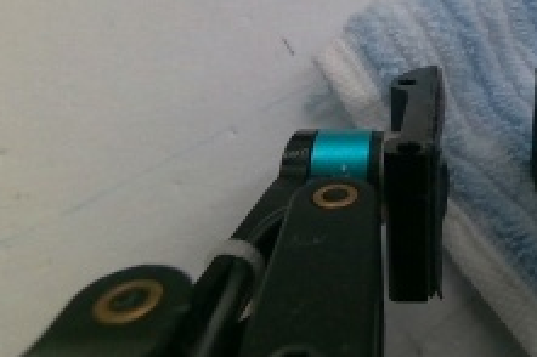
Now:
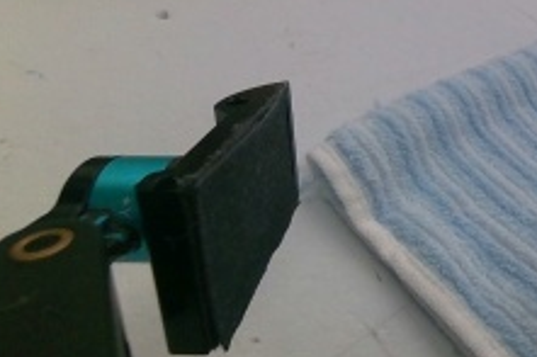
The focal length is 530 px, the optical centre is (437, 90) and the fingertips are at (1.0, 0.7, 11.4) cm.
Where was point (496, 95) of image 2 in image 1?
out of view
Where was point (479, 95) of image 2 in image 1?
out of view
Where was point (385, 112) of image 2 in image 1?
out of view
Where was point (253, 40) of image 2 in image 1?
out of view
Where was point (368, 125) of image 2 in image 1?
[411, 7]
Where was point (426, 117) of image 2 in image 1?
out of view
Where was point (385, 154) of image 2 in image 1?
[437, 60]
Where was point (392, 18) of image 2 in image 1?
out of view
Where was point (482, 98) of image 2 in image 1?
out of view
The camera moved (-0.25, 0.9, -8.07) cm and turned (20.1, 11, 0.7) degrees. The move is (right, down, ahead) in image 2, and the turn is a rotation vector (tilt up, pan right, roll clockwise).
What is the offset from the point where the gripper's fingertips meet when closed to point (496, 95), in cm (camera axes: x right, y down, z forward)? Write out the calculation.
In image 1: out of view, so can't triangulate
Depth ≈ 24.2 cm
Right of the camera = (x − centre x) × depth ÷ focal length = (496 − 437) × 24.2 ÷ 530 = 2.7 cm
Down from the camera = (y − centre y) × depth ÷ focal length = (95 − 90) × 24.2 ÷ 530 = 0.2 cm
From the fingertips = (right, down, depth) − fingertips = (2.7, 0.2, 24.2) − (1.0, 0.7, 11.4) = (1.7, -0.5, 12.8) cm
If I closed now, would that point be between the fingertips? no
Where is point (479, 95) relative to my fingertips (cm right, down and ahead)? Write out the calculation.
In image 1: out of view, so can't triangulate
Depth ≈ 23.4 cm
Right of the camera = (x − centre x) × depth ÷ focal length = (479 − 437) × 23.4 ÷ 530 = 1.9 cm
Down from the camera = (y − centre y) × depth ÷ focal length = (95 − 90) × 23.4 ÷ 530 = 0.2 cm
From the fingertips = (right, down, depth) − fingertips = (1.9, 0.2, 23.4) − (1.0, 0.7, 11.4) = (0.9, -0.5, 12.0) cm
If I closed now, would that point be between the fingertips? no
